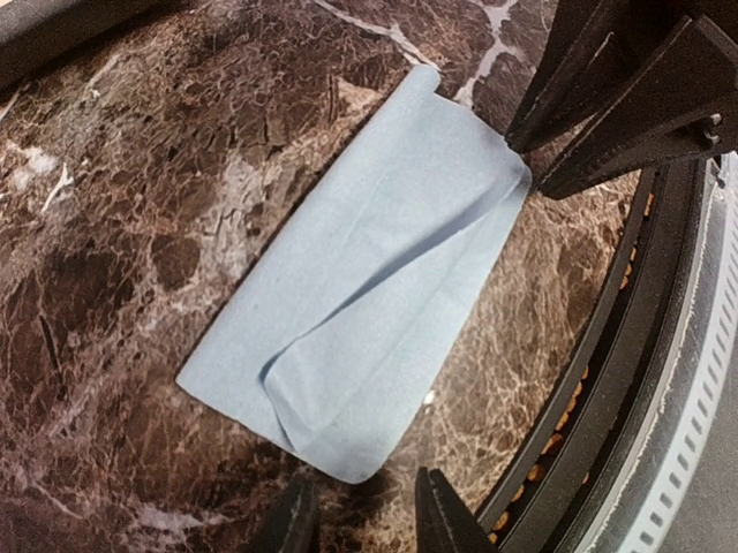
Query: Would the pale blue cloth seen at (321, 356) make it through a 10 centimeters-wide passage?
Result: yep
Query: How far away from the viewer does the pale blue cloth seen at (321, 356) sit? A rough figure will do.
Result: about 11 centimeters
